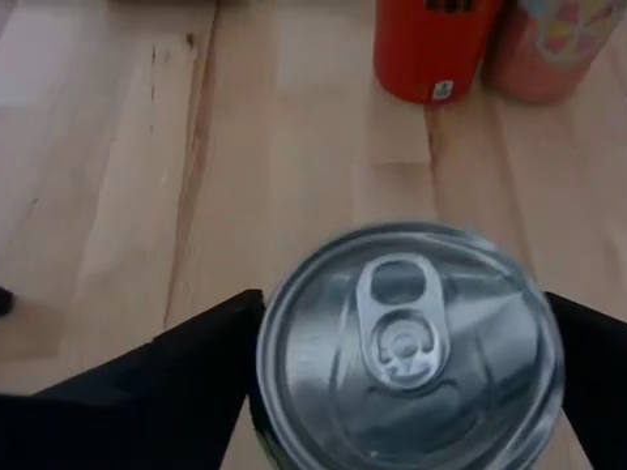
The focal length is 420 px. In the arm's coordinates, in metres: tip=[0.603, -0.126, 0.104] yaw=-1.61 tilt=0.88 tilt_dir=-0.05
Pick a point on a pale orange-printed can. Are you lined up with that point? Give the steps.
Pale orange-printed can: pixel (553, 33)
Spot straight below the gripper: (402, 312)
Gap right in the picture ≈ 0.088 m
Gap up in the picture ≈ 0.163 m
Picture right, in the arm's axes = (cos(yaw), sin(yaw)) = (cos(-1.61), sin(-1.61)) = (-0.039, -0.999)
Picture up, in the arm's axes = (-sin(yaw), cos(yaw)) = (0.999, -0.039)
Move = gap right · picture right + gap up · picture up = 0.088 · (-0.039, -0.999) + 0.163 · (0.999, -0.039) = (0.159, -0.094) m
Target = tip + move = (0.603, -0.126) + (0.159, -0.094) = (0.762, -0.220) m
Distance to move = √(0.159² + (-0.094)²) = 0.185 m
Lined up (within 0.02 m)? 0.185 ≥ 0.02, so no
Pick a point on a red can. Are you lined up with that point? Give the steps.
Red can: pixel (431, 31)
Spot straight below the gripper: (402, 312)
Gap right in the picture ≈ 0.024 m
Gap up in the picture ≈ 0.158 m
Picture right, in the arm's axes = (cos(yaw), sin(yaw)) = (cos(-1.61), sin(-1.61)) = (-0.039, -0.999)
Picture up, in the arm's axes = (-sin(yaw), cos(yaw)) = (0.999, -0.039)
Move = gap right · picture right + gap up · picture up = 0.024 · (-0.039, -0.999) + 0.158 · (0.999, -0.039) = (0.157, -0.030) m
Target = tip + move = (0.603, -0.126) + (0.157, -0.030) = (0.760, -0.156) m
Distance to move = √(0.157² + (-0.030)²) = 0.160 m
Lined up (within 0.02 m)? 0.160 ≥ 0.02, so no
